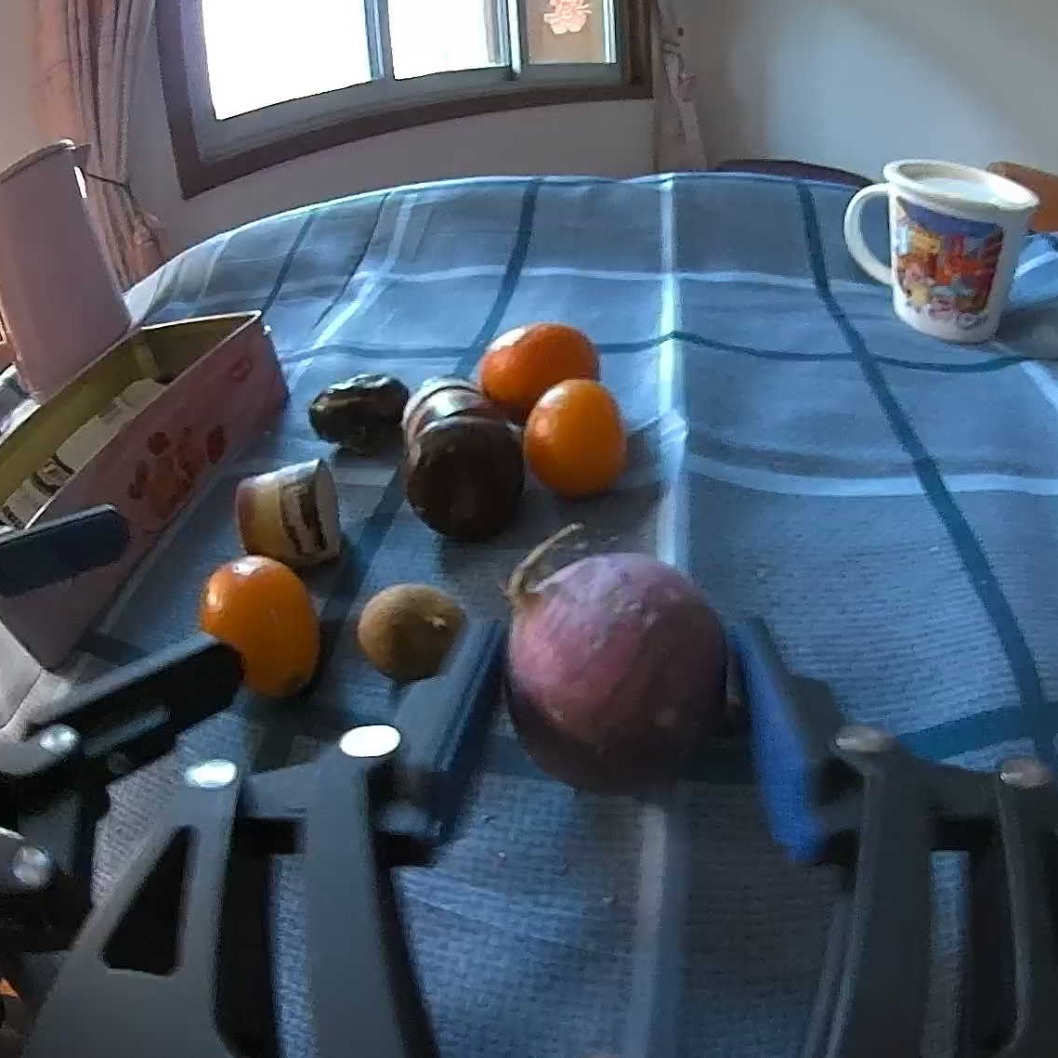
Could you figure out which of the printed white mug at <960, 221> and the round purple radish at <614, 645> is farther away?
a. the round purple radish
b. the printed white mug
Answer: b
